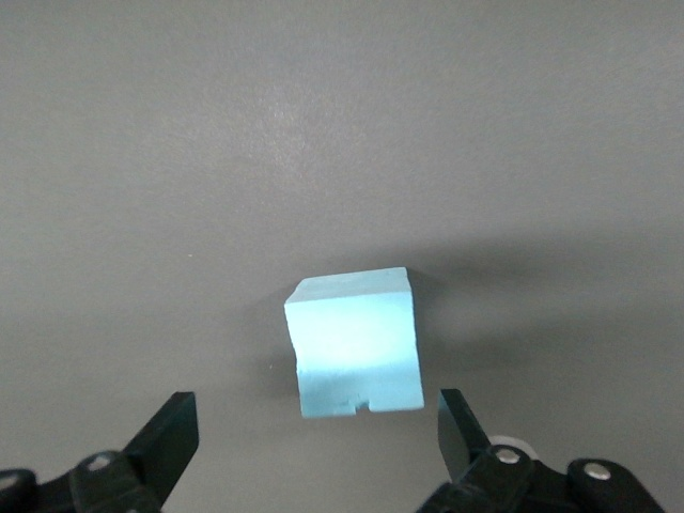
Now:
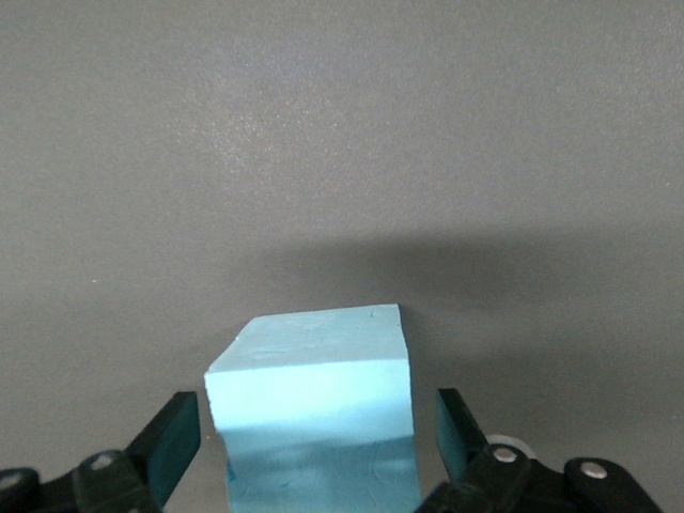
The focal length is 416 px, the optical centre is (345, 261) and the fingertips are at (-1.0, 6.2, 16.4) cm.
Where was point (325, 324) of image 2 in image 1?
[355, 279]
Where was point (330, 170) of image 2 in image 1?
[356, 174]
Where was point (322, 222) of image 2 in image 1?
[351, 210]
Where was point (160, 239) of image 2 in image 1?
[237, 225]
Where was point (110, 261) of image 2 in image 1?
[201, 241]
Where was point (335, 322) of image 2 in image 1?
[362, 278]
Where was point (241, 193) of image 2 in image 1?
[294, 191]
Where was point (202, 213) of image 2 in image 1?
[266, 205]
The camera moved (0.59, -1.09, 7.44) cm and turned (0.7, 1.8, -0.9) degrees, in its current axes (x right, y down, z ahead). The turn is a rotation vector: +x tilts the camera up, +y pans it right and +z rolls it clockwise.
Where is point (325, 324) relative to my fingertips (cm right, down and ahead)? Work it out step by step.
In image 1: (355, 279)
Lens distortion: small
With the camera's turn undone = (355, 279) rotated by (-0.7, -1.8, 0.9) degrees = (342, 284)
Disparity in y = 284 - 324 = -40 px
Pixels from centre = 284 - 261 = 23 px
Depth = (focal length · move down - pixels from centre · move ahead) / disparity = (416 · (-1.09) - 23 · 7.44) / (-40) = (-453.44 - 171.12) / (-40) = -624.56 / (-40) = 15.6 cm
Right of the camera = (x - centre x) · depth / focal length = (325 - 345) · 15.6 / 416 = -0.8 cm
Down from the camera = (y - centre y) · depth / focal length = (324 - 261) · 15.6 / 416 = 2.4 cm
Offset = (right, down, depth) - fingertips = (-0.8, 2.4, 15.6) - (-1.0, 6.2, 16.4) = (0.2, -3.8, -0.8) cm
If I closed now, would that point be between the fingertips? no
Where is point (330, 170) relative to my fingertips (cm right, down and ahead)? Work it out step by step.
In image 1: (356, 174)
Lens distortion: small
With the camera's turn undone = (356, 174) rotated by (-0.7, -1.8, 0.9) degrees = (344, 179)
Disparity in x = 344 - 330 = 14 px
Pixels from centre = 344 - 345 = -1 px
Depth = (focal length · move right - pixels from centre · move ahead) / disparity = (416 · 0.59 - (-1) · 7.44) / 14 = (245.44 - (-7.44)) / 14 = 252.88 / 14 = 18.1 cm
Right of the camera = (x - centre x) · depth / focal length = (330 - 345) · 18.1 / 416 = -0.7 cm
Down from the camera = (y - centre y) · depth / focal length = (170 - 261) · 18.1 / 416 = -4.0 cm
Offset = (right, down, depth) - fingertips = (-0.7, -4.0, 18.1) - (-1.0, 6.2, 16.4) = (0.3, -10.2, 1.7) cm
If I closed now, would that point be between the fingertips? no
